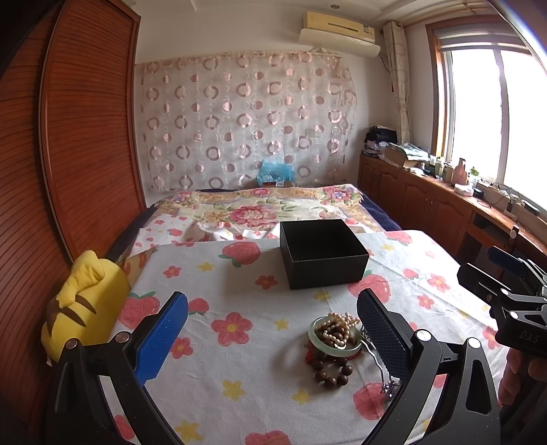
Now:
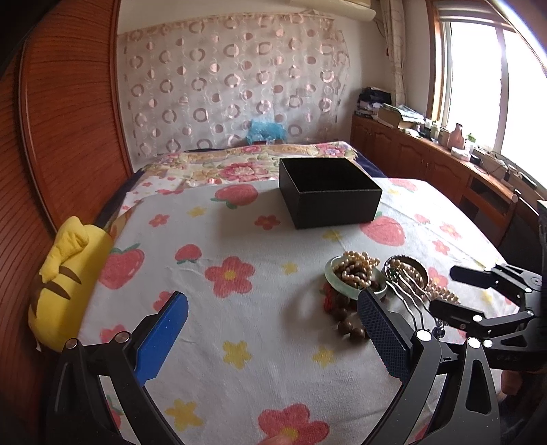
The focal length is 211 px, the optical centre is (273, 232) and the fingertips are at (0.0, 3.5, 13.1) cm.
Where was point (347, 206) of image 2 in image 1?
[336, 270]
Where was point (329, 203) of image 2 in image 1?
[319, 269]
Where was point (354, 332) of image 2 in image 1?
[328, 380]
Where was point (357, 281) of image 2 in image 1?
[333, 341]
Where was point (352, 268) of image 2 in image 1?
[332, 328]
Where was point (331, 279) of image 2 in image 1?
[312, 338]
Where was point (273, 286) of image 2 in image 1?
[266, 339]
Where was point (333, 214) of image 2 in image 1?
[323, 277]
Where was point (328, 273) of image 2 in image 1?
[311, 332]
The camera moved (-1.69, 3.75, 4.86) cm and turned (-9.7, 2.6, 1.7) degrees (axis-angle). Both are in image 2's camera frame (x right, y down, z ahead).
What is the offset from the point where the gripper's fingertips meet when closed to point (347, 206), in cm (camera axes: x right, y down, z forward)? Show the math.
In image 1: (336, 270)
Lens distortion: too large to triangulate
Depth ≈ 27.5 cm
Right of the camera ≈ 10.3 cm
Down from the camera ≈ -3.6 cm
From the fingertips = (right, down, depth) − fingertips = (10.3, -3.6, 27.5) − (0.0, 3.5, 13.1) = (10.3, -7.1, 14.4) cm
If I closed now, would that point be between the fingertips? no
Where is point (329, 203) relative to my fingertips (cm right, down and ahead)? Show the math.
In image 1: (319, 269)
Lens distortion: small
Without the rotation = (319, 269) rotated by (9.7, -2.6, -1.7) degrees = (309, 232)
Parallax in y = 232 − 203 = 29 px
Pixels from centre = 232 − 232 = 0 px
Depth = (focal length × move down − pixels from centre × move ahead) / parallax = (211 × 3.75 − 0 × 4.86) / 29 = (791.25 − 0) / 29 = 791.25 / 29 = 27.3 cm
Right of the camera ≈ 7.5 cm
Down from the camera ≈ -3.9 cm
From the fingertips = (right, down, depth) − fingertips = (7.5, -3.9, 27.3) − (0.0, 3.5, 13.1) = (7.5, -7.4, 14.2) cm
If I closed now, would that point be between the fingertips? no
